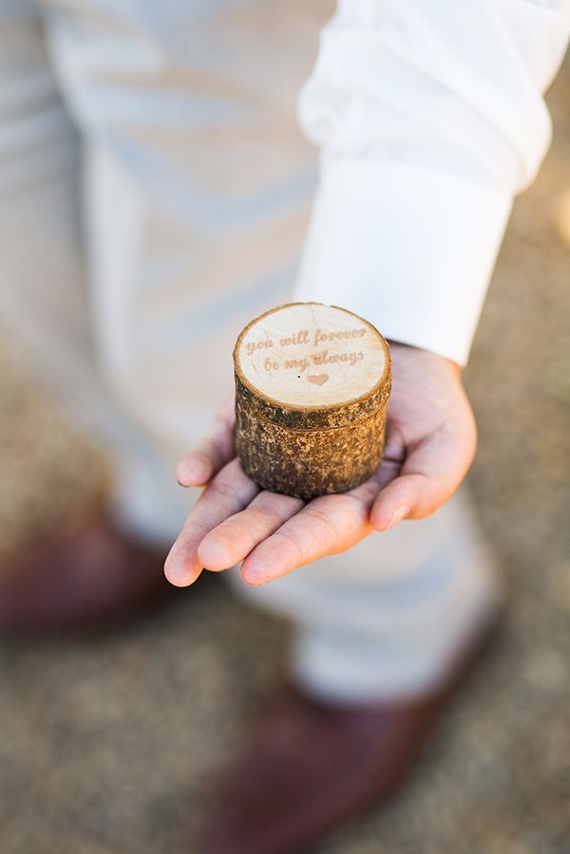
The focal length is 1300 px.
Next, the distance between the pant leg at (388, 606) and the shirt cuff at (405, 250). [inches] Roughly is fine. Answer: That's roughly 12 inches.
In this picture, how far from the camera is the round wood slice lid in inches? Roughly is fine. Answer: The camera is 19 inches from the round wood slice lid.
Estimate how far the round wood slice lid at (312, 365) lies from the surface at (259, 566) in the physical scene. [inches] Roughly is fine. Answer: About 3 inches.
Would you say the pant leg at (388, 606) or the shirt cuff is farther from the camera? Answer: Farther: the pant leg
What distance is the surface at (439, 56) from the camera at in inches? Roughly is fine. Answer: It's about 20 inches away.
